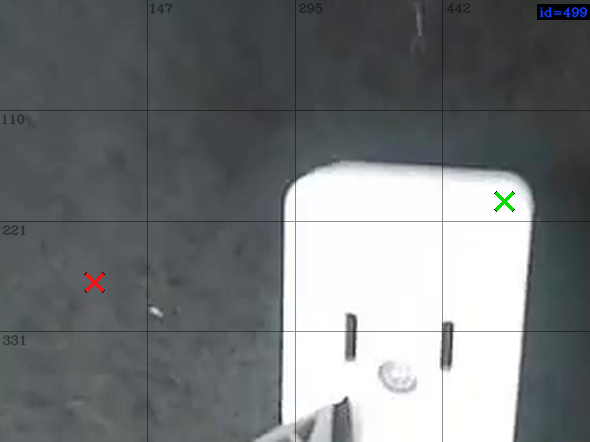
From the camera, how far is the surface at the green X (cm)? The surface at the green X sits about 11 cm away.
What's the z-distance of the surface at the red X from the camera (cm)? Looks like 15 cm.
